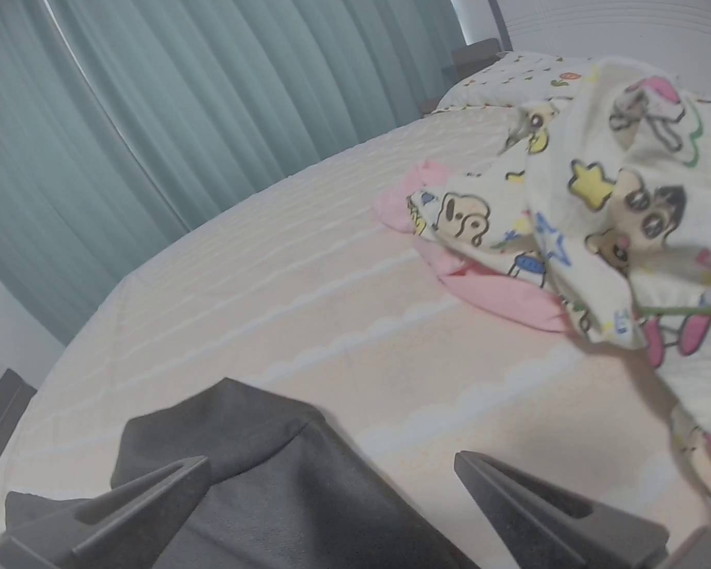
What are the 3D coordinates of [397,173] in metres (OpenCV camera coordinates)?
(0.076, -0.194, 0.464)

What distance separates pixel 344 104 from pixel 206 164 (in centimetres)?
71.3

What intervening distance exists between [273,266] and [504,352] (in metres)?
0.282

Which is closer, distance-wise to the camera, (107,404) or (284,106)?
(107,404)

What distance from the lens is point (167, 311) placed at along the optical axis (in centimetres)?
37.7

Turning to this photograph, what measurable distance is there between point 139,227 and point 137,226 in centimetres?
1.5

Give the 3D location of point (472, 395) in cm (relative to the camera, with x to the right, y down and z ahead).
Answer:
(6.3, 5.6, 12.8)

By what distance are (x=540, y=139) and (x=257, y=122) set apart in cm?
132.0

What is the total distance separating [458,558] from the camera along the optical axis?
0.218 ft

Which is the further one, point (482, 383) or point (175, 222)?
point (175, 222)

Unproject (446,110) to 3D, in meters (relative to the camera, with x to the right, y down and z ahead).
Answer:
(0.332, -0.623, 0.873)

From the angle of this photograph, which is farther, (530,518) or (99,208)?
(99,208)

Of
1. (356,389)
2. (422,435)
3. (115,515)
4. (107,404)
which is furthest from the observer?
(107,404)

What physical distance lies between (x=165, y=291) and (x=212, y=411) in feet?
1.493

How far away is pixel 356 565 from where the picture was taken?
0.068m

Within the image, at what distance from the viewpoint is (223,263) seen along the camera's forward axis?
1.461 feet

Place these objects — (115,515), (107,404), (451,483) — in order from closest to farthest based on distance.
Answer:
(115,515), (451,483), (107,404)

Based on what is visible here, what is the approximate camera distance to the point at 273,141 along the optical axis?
1.178 metres

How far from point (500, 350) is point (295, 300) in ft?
0.602

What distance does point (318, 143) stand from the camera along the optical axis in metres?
1.229

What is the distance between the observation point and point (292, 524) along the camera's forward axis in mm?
86

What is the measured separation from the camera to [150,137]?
3.307ft

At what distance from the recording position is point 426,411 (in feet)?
0.422
